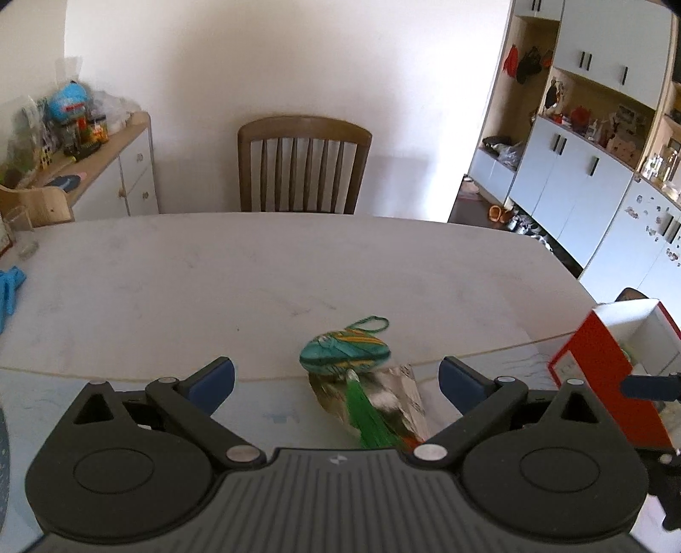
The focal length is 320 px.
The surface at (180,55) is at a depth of 73.5 cm.
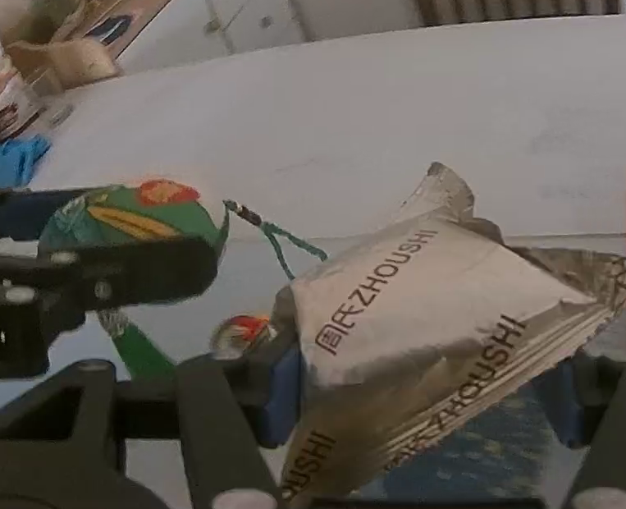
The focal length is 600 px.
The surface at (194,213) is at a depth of 19.0 cm.
